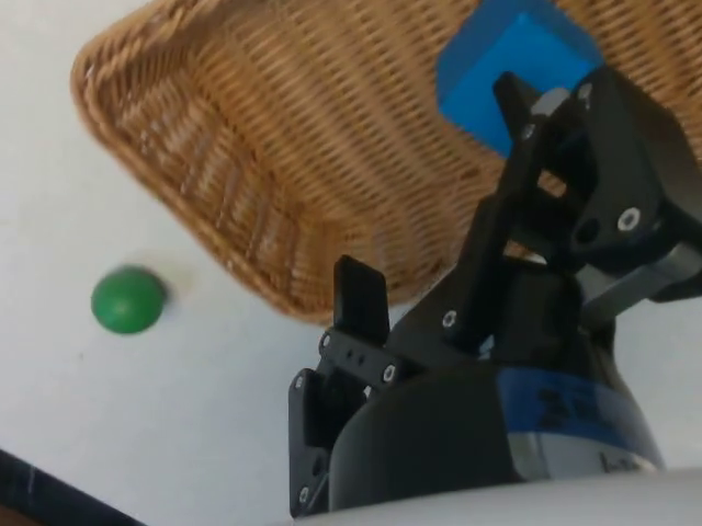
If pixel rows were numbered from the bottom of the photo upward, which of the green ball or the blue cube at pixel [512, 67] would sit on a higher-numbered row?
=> the blue cube
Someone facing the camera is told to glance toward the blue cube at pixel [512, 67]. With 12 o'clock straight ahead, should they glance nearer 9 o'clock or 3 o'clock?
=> 9 o'clock
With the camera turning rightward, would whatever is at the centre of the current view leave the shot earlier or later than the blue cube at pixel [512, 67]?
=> earlier
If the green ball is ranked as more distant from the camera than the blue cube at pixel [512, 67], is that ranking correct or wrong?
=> correct
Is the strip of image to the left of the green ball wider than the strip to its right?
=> no
